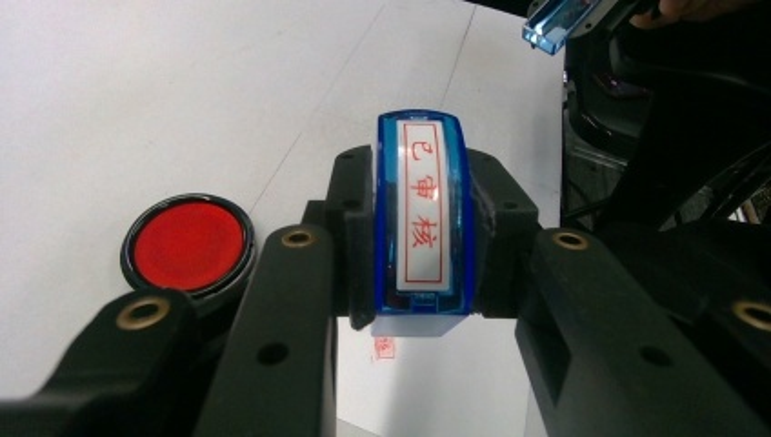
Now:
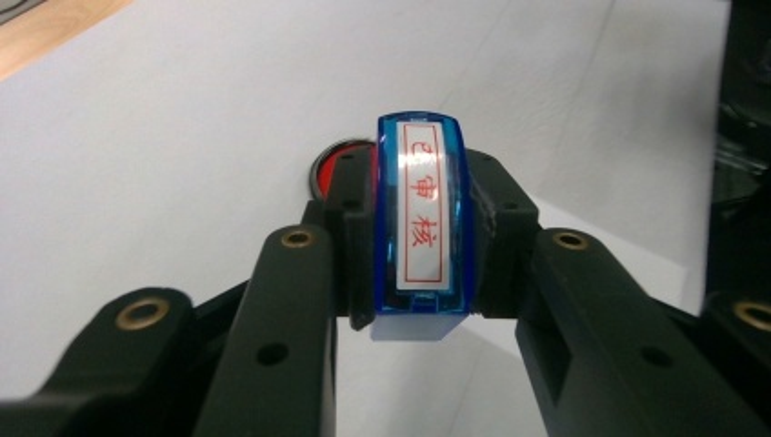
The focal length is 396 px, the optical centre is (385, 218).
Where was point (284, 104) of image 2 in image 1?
[100, 156]
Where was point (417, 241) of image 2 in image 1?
moved
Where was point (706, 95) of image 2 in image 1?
[553, 117]
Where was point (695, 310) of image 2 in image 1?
hidden
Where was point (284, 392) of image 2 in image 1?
on the gripper
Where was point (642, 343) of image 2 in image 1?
on the gripper
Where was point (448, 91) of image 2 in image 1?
[298, 129]
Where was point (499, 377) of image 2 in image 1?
out of view
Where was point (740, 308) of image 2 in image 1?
on the gripper
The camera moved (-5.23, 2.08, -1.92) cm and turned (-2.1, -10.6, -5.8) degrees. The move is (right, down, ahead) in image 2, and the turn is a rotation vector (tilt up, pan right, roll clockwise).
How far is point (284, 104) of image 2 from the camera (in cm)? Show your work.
Match in image 1: (100, 156)
Lens distortion: small
With the camera's turn undone = (100, 156) rotated by (2.1, 10.6, 5.8) degrees = (205, 126)
Parallax in x = 205 - 284 = -79 px
Pixels from centre = 205 - 385 = -180 px
Depth = (focal length * move right - pixels from centre * move ahead) / parallax = (396 * (-5.23) - (-180) * (-1.92)) / (-79) = (-2071.08 - 345.6) / (-79) = -2416.68 / (-79) = 30.6 cm
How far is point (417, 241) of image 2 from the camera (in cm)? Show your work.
Match in image 1: it moved, so can't triangulate
Depth by eye ~ 9.4 cm
